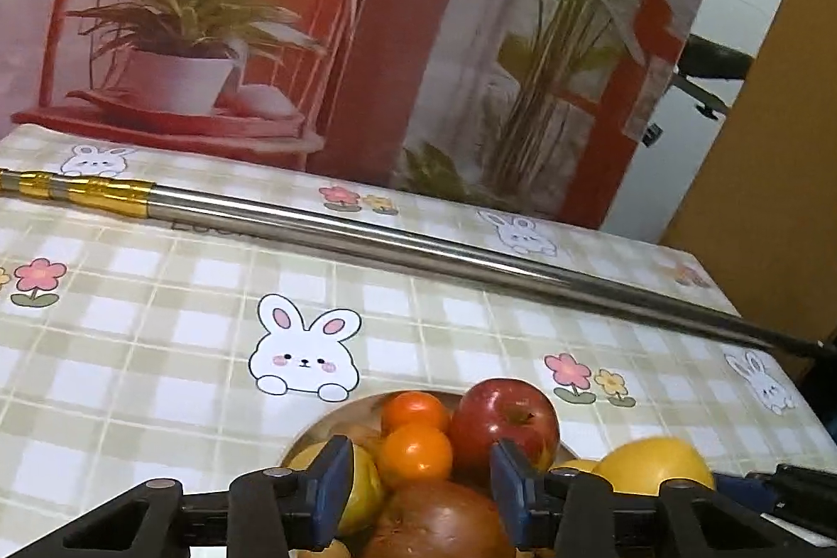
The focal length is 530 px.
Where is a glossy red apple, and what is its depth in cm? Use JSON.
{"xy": [498, 407], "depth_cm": 26.0}
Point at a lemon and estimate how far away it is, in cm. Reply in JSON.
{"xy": [640, 465], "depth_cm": 18.7}
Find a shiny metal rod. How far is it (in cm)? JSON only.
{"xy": [545, 282], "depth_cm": 45.9}
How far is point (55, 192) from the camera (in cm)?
36.1
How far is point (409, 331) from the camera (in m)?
0.382
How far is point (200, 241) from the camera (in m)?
0.388
